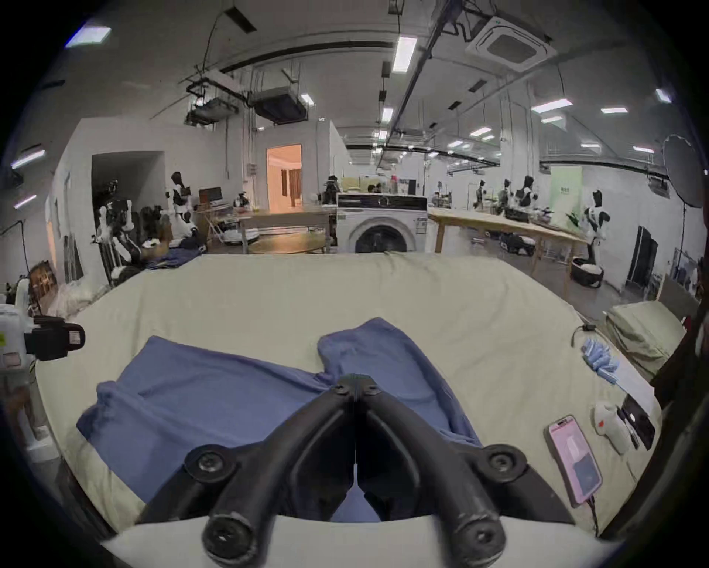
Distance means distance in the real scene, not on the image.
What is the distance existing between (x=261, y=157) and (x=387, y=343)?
6.950m

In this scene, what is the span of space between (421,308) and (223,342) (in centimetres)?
47.5

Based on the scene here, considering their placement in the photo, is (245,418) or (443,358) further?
(443,358)

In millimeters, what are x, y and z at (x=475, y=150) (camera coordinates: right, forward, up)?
(4496, 5920, 4964)

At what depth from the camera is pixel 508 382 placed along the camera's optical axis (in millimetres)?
284

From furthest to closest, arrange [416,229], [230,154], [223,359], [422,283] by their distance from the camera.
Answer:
[230,154]
[416,229]
[422,283]
[223,359]

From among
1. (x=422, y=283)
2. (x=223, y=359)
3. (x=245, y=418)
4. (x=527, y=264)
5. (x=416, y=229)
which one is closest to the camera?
(x=245, y=418)

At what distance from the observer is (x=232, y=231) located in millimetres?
3437

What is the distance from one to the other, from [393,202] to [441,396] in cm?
118.7

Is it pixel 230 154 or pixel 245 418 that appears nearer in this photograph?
pixel 245 418

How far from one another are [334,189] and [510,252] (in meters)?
3.363

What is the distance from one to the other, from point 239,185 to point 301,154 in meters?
2.016

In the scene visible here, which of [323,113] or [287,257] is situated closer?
[287,257]

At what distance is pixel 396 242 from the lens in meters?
1.371

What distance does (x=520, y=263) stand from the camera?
2826 mm

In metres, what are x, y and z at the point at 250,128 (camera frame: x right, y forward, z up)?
(-3.068, 4.619, 4.617)

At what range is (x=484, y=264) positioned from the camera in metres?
0.843

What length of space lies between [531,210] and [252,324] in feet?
15.010

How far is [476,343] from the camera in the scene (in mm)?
385

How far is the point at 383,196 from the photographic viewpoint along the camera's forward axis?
1227 mm

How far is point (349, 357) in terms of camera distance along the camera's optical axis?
354 mm

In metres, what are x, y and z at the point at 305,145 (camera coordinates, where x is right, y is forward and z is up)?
(-1.418, 5.209, 4.053)

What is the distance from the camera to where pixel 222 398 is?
25.9 cm
